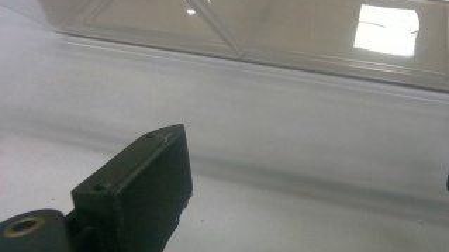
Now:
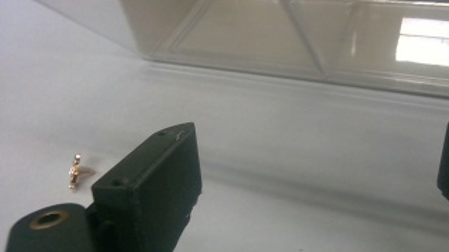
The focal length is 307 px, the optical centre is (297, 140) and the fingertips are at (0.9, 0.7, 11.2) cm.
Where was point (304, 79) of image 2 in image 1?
[220, 57]
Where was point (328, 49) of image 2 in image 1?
[246, 28]
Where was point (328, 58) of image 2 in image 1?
[245, 37]
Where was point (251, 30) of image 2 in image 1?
[170, 6]
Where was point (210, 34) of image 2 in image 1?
[128, 8]
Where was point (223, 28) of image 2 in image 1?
[141, 3]
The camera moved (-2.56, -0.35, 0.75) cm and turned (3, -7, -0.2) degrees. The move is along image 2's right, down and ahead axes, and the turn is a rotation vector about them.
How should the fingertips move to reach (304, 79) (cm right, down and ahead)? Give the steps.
Match in image 1: (220, 57)
Lens distortion: small
Without the rotation = (220, 57) rotated by (-3, 7, 0.2) degrees = (260, 75)
Disparity in x = 260 - 304 = -44 px
Pixels from centre = 260 - 297 = -37 px
Depth = (focal length · move right - pixels from centre · move ahead) / disparity = (307 · (-2.56) - (-37) · 0.75) / (-44) = (-785.92 - (-27.75)) / (-44) = -758.17 / (-44) = 17.2 cm
Right of the camera = (x - centre x) · depth / focal length = (304 - 297) · 17.2 / 307 = 0.4 cm
Down from the camera = (y - centre y) · depth / focal length = (79 - 140) · 17.2 / 307 = -3.4 cm
From the fingertips = (right, down, depth) - fingertips = (0.4, -3.4, 17.2) - (0.9, 0.7, 11.2) = (-0.5, -4.1, 6.0) cm
Is that point where the fingertips would close? no
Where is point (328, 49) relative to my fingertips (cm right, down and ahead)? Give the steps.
Match in image 1: (246, 28)
Lens distortion: small
Without the rotation = (246, 28) rotated by (-3, 7, 0.2) degrees = (285, 47)
Disparity in x = 285 - 328 = -43 px
Pixels from centre = 285 - 297 = -12 px
Depth = (focal length · move right - pixels from centre · move ahead) / disparity = (307 · (-2.56) - (-12) · 0.75) / (-43) = (-785.92 - (-9)) / (-43) = -776.92 / (-43) = 18.1 cm
Right of the camera = (x - centre x) · depth / focal length = (328 - 297) · 18.1 / 307 = 1.8 cm
Down from the camera = (y - centre y) · depth / focal length = (49 - 140) · 18.1 / 307 = -5.4 cm
From the fingertips = (right, down, depth) - fingertips = (1.8, -5.4, 18.1) - (0.9, 0.7, 11.2) = (0.9, -6.1, 6.9) cm
Is that point where the fingertips would close? no
